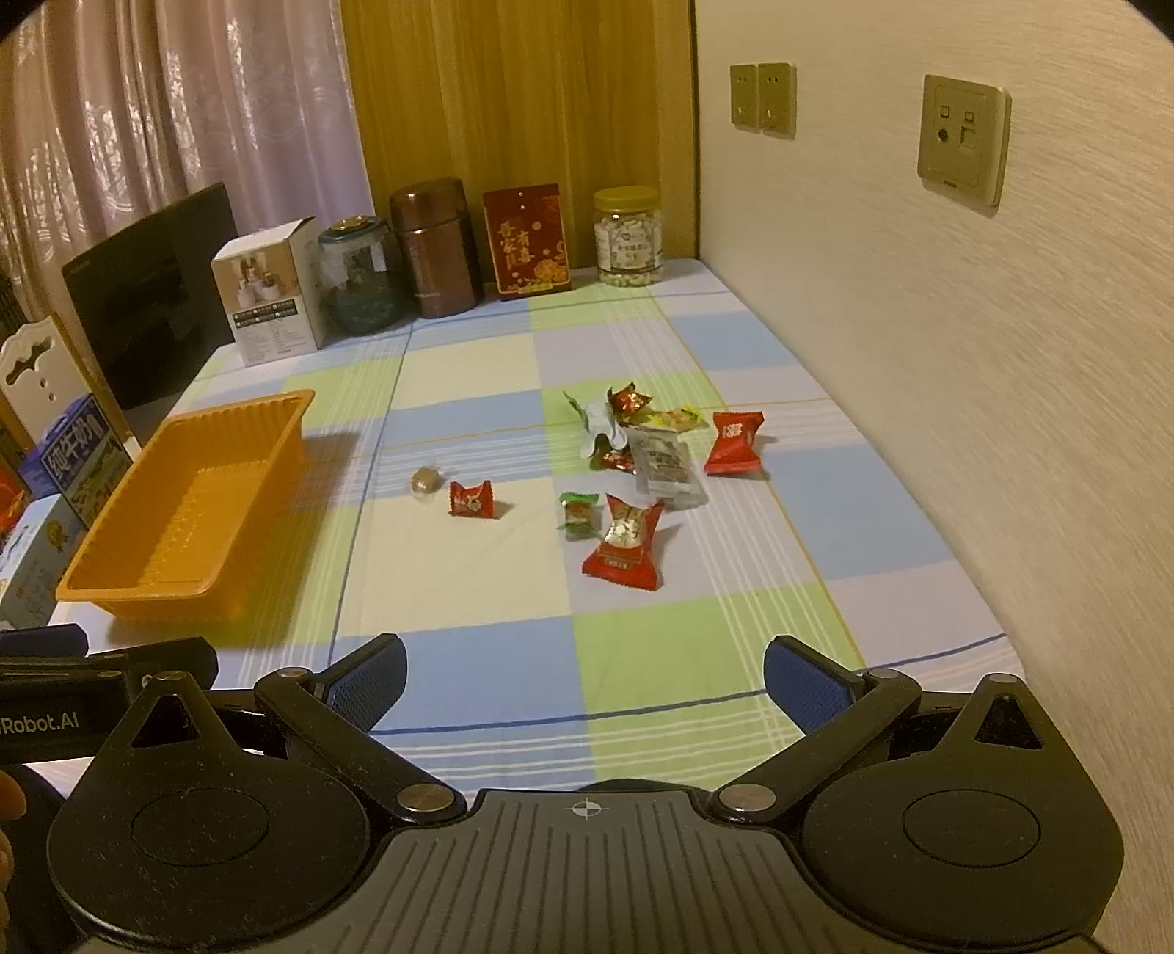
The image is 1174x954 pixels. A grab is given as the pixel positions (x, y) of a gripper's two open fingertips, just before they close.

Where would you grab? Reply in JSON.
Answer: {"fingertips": [[442, 527], [508, 489]]}

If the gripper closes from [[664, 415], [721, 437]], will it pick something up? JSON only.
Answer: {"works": false, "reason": "finger_hits_object"}

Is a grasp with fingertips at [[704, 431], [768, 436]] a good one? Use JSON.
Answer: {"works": true}

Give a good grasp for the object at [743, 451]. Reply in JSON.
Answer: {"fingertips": [[691, 440], [784, 468]]}

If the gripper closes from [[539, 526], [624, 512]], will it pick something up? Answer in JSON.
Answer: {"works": false, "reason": "blocked"}

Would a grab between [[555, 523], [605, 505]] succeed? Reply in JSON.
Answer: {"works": true}

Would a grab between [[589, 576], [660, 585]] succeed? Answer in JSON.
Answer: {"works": false, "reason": "slips"}

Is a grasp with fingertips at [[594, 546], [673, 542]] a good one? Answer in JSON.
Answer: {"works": true}

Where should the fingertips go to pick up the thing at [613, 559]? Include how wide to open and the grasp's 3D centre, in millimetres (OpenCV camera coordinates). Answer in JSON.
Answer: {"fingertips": [[583, 540], [679, 556]], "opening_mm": 71, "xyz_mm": [33, 29, 389]}

